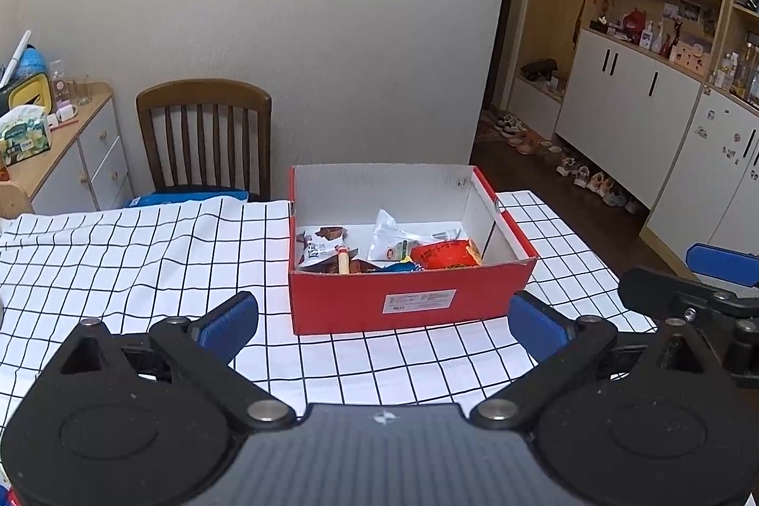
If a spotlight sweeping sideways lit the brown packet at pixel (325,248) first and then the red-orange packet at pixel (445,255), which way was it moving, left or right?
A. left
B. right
B

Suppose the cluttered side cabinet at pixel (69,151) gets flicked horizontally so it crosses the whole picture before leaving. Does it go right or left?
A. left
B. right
B

